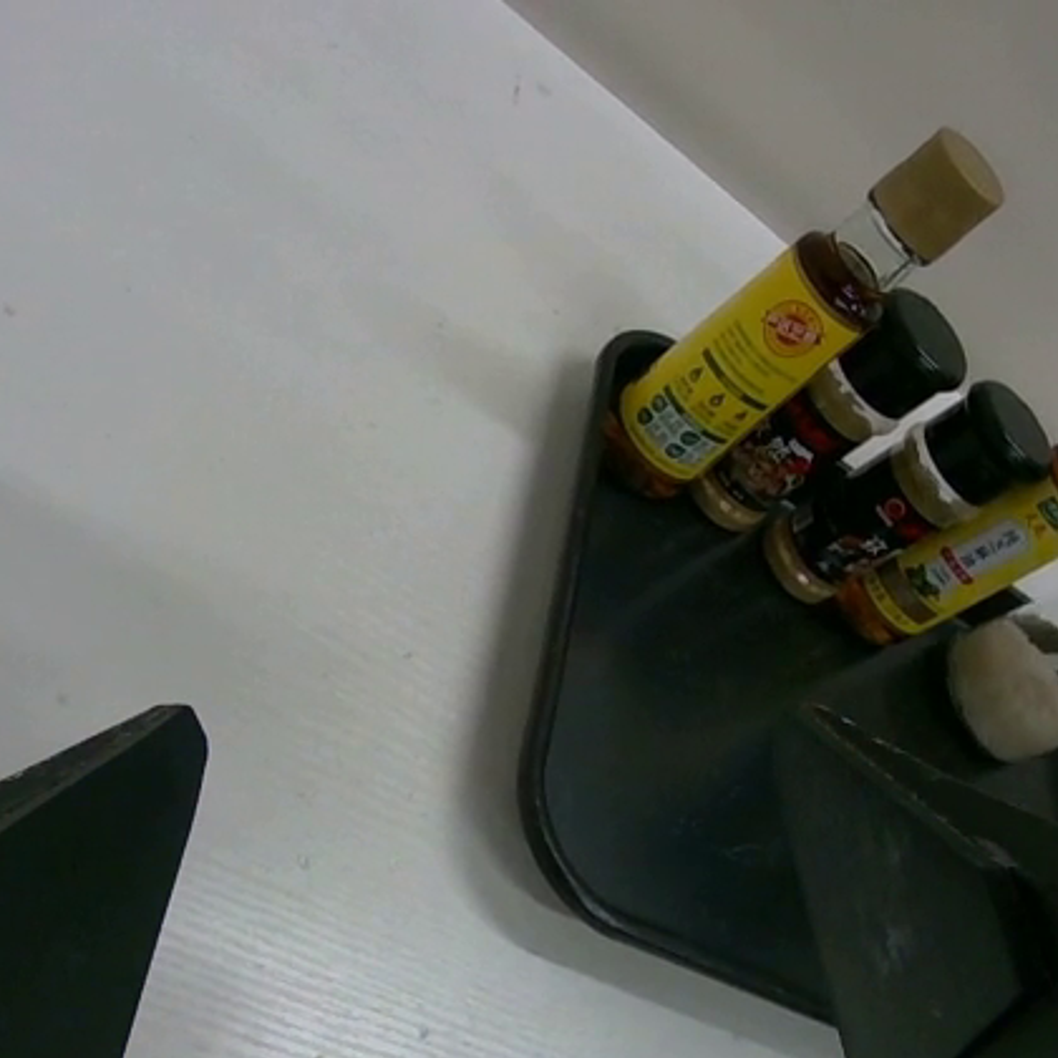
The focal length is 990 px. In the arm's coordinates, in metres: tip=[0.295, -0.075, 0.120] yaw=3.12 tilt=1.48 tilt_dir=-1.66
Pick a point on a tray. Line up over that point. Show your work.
Tray: at (681, 653)
Spot straight below the gripper: (222, 902)
Gap right in the picture ≈ 0.148 m
Gap up in the picture ≈ 0.111 m
Picture right, in the arm's axes = (cos(yaw), sin(yaw)) = (cos(3.12), sin(3.12)) = (-1.000, 0.022)
Picture up, in the arm's axes = (-sin(yaw), cos(yaw)) = (-0.022, -1.000)
Move = gap right × picture right + gap up × picture up = 0.148 × (-1.000, 0.022) + 0.111 × (-0.022, -1.000) = (-0.150, -0.108) m
Target = tip + move = (0.295, -0.075) + (-0.150, -0.108) = (0.145, -0.183) m
Length of the move = √((-0.150)² + (-0.108)²) = 0.185 m
Lined up before the move (within 0.02 m)? 0.185 ≥ 0.02, so no
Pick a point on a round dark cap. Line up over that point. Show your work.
Round dark cap: at (905, 358)
Spot straight below the gripper: (222, 902)
Gap right in the picture ≈ 0.159 m
Gap up in the picture ≈ 0.177 m
Picture right, in the arm's axes = (cos(yaw), sin(yaw)) = (cos(3.12), sin(3.12)) = (-1.000, 0.022)
Picture up, in the arm's axes = (-sin(yaw), cos(yaw)) = (-0.022, -1.000)
Move = gap right × picture right + gap up × picture up = 0.159 × (-1.000, 0.022) + 0.177 × (-0.022, -1.000) = (-0.163, -0.174) m
Target = tip + move = (0.295, -0.075) + (-0.163, -0.174) = (0.132, -0.249) m
Length of the move = √((-0.163)² + (-0.174)²) = 0.238 m
Lined up before the move (within 0.02 m)? 0.238 ≥ 0.02, so no
